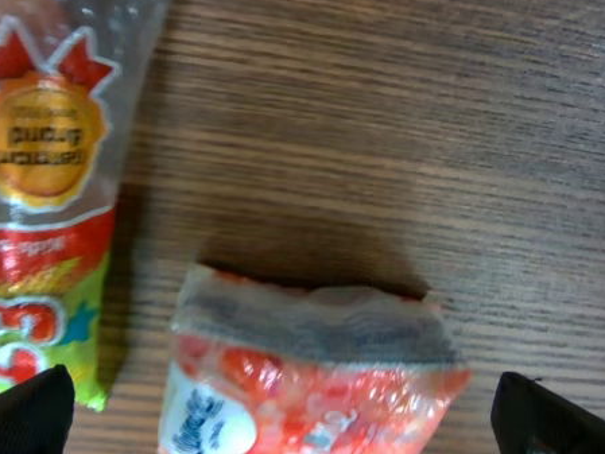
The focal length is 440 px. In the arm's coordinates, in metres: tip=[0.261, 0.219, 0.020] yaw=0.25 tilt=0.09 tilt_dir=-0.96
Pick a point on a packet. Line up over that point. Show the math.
Packet: pixel (318, 375)
Where the gripper would land: (282, 388)
Error right in the picture: about 0.009 m
Error up in the picture: about 0.003 m
Picture right, in the arm's axes = (cos(yaw), sin(yaw)) = (cos(0.25), sin(0.25)) = (0.969, 0.247)
Picture up, in the arm's axes = (-sin(yaw), cos(yaw)) = (-0.247, 0.969)
Move = error right * picture right + error up * picture up = 0.009 * (0.969, 0.247) + 0.003 * (-0.247, 0.969) = (0.008, 0.005) m
Goal = tip + move = (0.261, 0.219) + (0.008, 0.005) = (0.269, 0.224) m
Length of the move = sqrt(0.008^2 + 0.005^2) = 0.009 m
Lined up before moving (within 0.02 m)? 0.009 < 0.02, so yes
